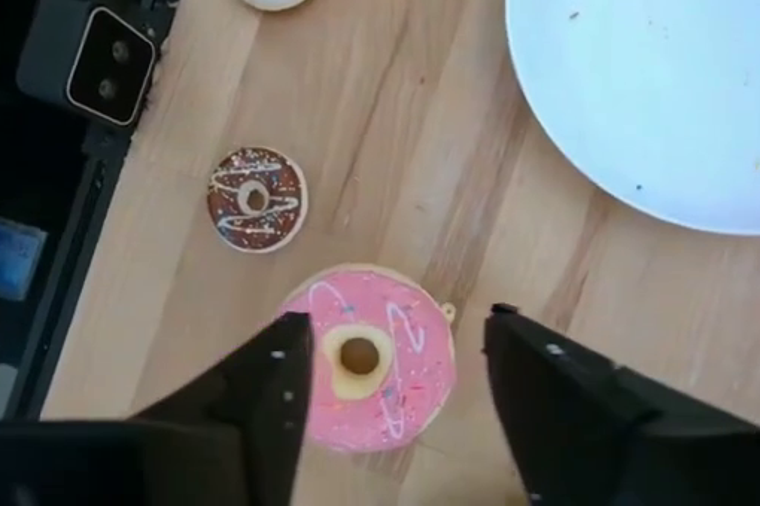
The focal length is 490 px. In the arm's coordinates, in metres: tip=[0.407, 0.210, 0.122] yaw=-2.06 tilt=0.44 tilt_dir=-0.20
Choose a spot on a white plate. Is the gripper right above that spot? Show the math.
White plate: pixel (669, 60)
Spot straight below the gripper: (408, 299)
Offset right in the image ≈ 0.116 m
Offset up in the image ≈ 0.105 m
Image right, in the arm's axes = (cos(yaw), sin(yaw)) = (cos(-2.06), sin(-2.06)) = (-0.470, -0.883)
Image up, in the arm's axes = (-sin(yaw), cos(yaw)) = (0.883, -0.470)
Move = offset right · image right + offset up · image up = 0.116 · (-0.470, -0.883) + 0.105 · (0.883, -0.470) = (0.038, -0.152) m
Target = tip + move = (0.407, 0.210) + (0.038, -0.152) = (0.445, 0.058) m
Distance to move = √(0.038² + (-0.152)²) = 0.157 m
Lined up (within 0.02 m)? 0.157 ≥ 0.02, so no
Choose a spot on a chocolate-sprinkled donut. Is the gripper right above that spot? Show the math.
Chocolate-sprinkled donut: pixel (258, 185)
Spot straight below the gripper: (408, 299)
Offset right in the image ≈ -0.067 m
Offset up in the image ≈ 0.051 m
Image right, in the arm's axes = (cos(yaw), sin(yaw)) = (cos(-2.06), sin(-2.06)) = (-0.470, -0.883)
Image up, in the arm's axes = (-sin(yaw), cos(yaw)) = (0.883, -0.470)
Move = offset right · image right + offset up · image up = -0.067 · (-0.470, -0.883) + 0.051 · (0.883, -0.470) = (0.077, 0.035) m
Target = tip + move = (0.407, 0.210) + (0.077, 0.035) = (0.484, 0.245) m
Distance to move = √(0.077² + 0.035²) = 0.085 m
Lined up (within 0.02 m)? 0.085 ≥ 0.02, so no
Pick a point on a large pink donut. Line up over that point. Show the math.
Large pink donut: pixel (355, 295)
Spot straight below the gripper: (408, 299)
Offset right in the image ≈ -0.022 m
Offset up in the image ≈ 0.002 m
Image right, in the arm's axes = (cos(yaw), sin(yaw)) = (cos(-2.06), sin(-2.06)) = (-0.470, -0.883)
Image up, in the arm's axes = (-sin(yaw), cos(yaw)) = (0.883, -0.470)
Move = offset right · image right + offset up · image up = -0.022 · (-0.470, -0.883) + 0.002 · (0.883, -0.470) = (0.012, 0.018) m
Target = tip + move = (0.407, 0.210) + (0.012, 0.018) = (0.419, 0.228) m
Distance to move = √(0.012² + 0.018²) = 0.022 m
Lined up to begin with (within 0.02 m)? 0.022 ≥ 0.02, so no
